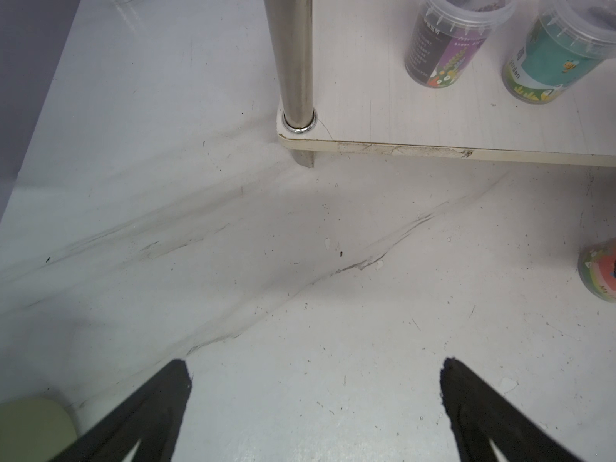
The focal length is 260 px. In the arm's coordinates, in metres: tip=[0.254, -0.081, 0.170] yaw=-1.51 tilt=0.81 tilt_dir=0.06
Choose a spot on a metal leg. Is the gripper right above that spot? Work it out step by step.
Metal leg: pixel (299, 41)
Going straight down, the gripper lands at: (317, 345)
Gap right in the image ~ -0.010 m
Gap up in the image ~ 0.162 m
Image right, in the arm's axes = (cos(yaw), sin(yaw)) = (cos(-1.51), sin(-1.51)) = (0.061, -0.998)
Image up, in the arm's axes = (-sin(yaw), cos(yaw)) = (0.998, 0.061)
Move = gap right * image right + gap up * image up = -0.010 * (0.061, -0.998) + 0.162 * (0.998, 0.061) = (0.161, 0.020) m
Goal = tip + move = (0.254, -0.081) + (0.161, 0.020) = (0.415, -0.061) m
Distance to move = sqrt(0.161**2 + 0.020**2) = 0.162 m
Lined up (within 0.02 m)? 0.162 >= 0.02, so no
